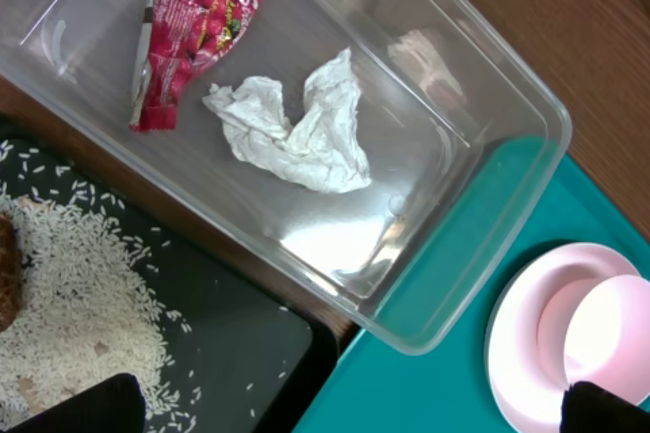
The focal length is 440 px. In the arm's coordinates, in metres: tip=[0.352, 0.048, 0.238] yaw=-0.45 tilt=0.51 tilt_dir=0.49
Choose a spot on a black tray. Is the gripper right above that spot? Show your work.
Black tray: pixel (252, 343)
Spot straight below the gripper: (250, 271)
Gap right in the picture ~ 0.001 m
Gap up in the picture ~ -0.054 m
Picture right, in the arm's axes = (cos(yaw), sin(yaw)) = (cos(-0.45), sin(-0.45)) = (0.900, -0.435)
Picture up, in the arm's axes = (-sin(yaw), cos(yaw)) = (0.435, 0.900)
Move = gap right * picture right + gap up * picture up = 0.001 * (0.900, -0.435) + (-0.054) * (0.435, 0.900) = (-0.023, -0.049) m
Target = tip + move = (0.352, 0.048) + (-0.023, -0.049) = (0.329, -0.001) m
Distance to move = sqrt((-0.023)**2 + (-0.049)**2) = 0.054 m
Lined up (within 0.02 m)? 0.054 >= 0.02, so no
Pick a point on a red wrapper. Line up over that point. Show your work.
Red wrapper: pixel (195, 27)
Spot straight below the gripper: (250, 271)
Gap right in the picture ~ -0.038 m
Gap up in the picture ~ 0.159 m
Picture right, in the arm's axes = (cos(yaw), sin(yaw)) = (cos(-0.45), sin(-0.45)) = (0.900, -0.435)
Picture up, in the arm's axes = (-sin(yaw), cos(yaw)) = (0.435, 0.900)
Move = gap right * picture right + gap up * picture up = -0.038 * (0.900, -0.435) + 0.159 * (0.435, 0.900) = (0.035, 0.160) m
Target = tip + move = (0.352, 0.048) + (0.035, 0.160) = (0.387, 0.208) m
Distance to move = sqrt(0.035**2 + 0.160**2) = 0.164 m
Lined up before moving (within 0.02 m)? 0.164 >= 0.02, so no
